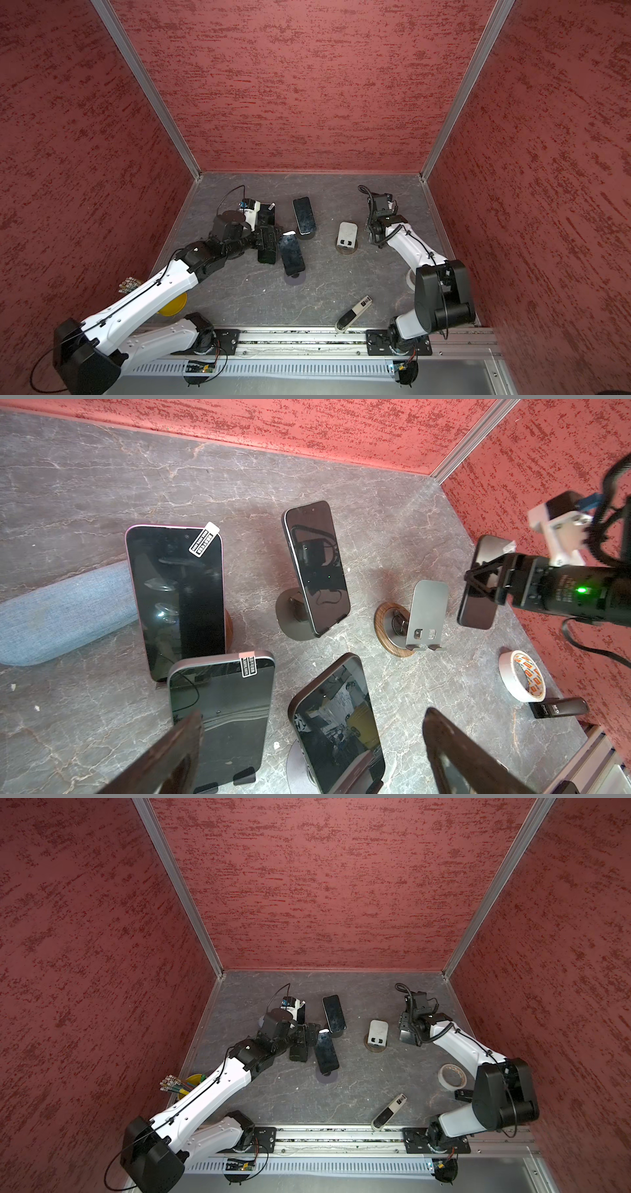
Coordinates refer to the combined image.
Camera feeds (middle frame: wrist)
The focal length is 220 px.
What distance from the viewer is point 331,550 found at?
283mm

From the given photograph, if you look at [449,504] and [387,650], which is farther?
[449,504]

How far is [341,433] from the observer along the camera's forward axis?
1.708 ft

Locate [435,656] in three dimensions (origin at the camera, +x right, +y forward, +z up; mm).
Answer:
(225, 411, -106)

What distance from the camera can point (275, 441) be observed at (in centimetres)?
49.3

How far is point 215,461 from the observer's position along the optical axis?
0.41 metres

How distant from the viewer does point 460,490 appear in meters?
0.70

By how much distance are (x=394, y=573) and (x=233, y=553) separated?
0.32 m

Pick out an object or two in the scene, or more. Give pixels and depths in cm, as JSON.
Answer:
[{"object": "white tape roll", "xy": [520, 675], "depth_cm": 47.5}]

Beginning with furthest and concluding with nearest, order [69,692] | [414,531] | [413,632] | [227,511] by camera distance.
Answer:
[414,531]
[227,511]
[413,632]
[69,692]

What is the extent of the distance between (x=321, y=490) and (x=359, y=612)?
10.47 inches

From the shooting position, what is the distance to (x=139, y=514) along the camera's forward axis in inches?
12.53

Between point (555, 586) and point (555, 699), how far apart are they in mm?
338

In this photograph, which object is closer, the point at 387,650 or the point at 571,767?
the point at 387,650

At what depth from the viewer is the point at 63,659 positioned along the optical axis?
0.751 feet

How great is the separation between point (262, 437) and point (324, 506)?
325 mm

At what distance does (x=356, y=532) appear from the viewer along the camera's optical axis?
47.0 centimetres

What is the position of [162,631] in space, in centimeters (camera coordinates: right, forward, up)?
(-14.0, 20.7, -3.1)
